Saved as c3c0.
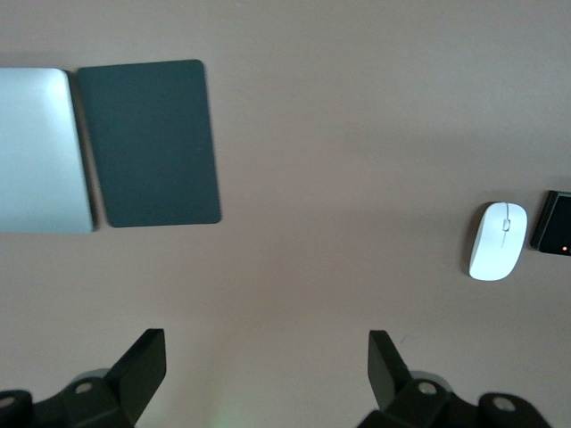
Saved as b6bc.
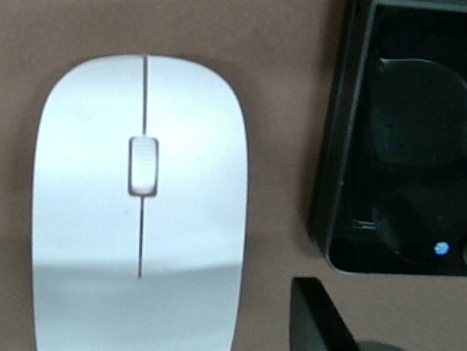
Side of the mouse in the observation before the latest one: right.
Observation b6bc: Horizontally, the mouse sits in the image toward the left.
